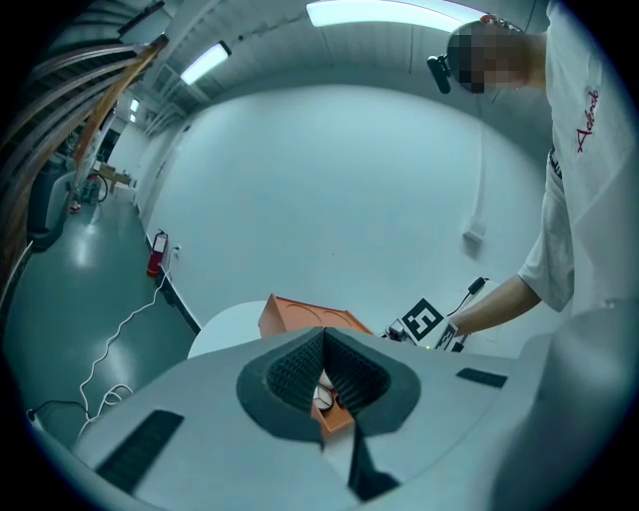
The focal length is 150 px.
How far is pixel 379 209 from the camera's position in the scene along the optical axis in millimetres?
623

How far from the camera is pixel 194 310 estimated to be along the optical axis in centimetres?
86.0

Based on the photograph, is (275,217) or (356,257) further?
(275,217)

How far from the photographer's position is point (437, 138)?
0.573 metres

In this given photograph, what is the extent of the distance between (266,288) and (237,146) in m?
1.141

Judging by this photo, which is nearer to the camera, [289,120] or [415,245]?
[415,245]

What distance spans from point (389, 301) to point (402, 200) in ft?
1.454

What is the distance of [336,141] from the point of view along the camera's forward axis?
2.378ft

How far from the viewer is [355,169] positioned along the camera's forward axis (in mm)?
675

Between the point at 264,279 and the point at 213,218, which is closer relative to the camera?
the point at 264,279

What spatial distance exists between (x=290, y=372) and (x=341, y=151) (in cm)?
89.3

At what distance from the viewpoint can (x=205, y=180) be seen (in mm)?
1020

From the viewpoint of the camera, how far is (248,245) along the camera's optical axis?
0.784m

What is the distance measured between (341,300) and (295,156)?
2.700ft

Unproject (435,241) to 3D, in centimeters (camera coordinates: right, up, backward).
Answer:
(48.1, 5.2, -54.4)

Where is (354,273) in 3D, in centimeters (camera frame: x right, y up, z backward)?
(14.1, -8.6, -61.8)

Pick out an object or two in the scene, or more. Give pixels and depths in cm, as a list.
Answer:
- box (300, 313): 30.4 cm

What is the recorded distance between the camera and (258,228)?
0.780 meters
